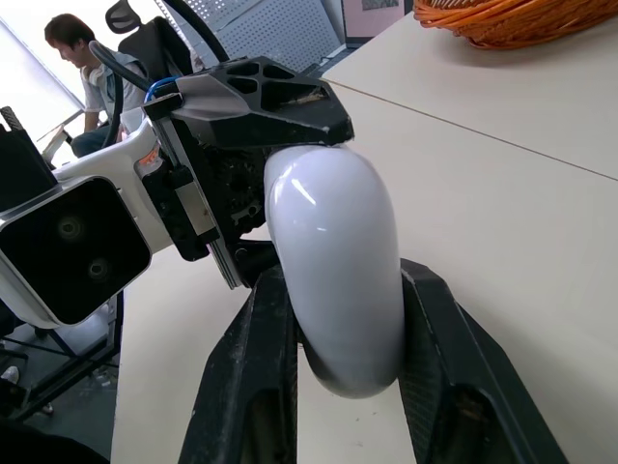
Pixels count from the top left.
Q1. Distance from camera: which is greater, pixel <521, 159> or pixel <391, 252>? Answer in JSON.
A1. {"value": "pixel <521, 159>"}

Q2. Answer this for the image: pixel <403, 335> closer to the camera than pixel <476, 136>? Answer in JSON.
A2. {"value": true}

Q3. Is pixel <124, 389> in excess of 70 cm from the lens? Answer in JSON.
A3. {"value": false}

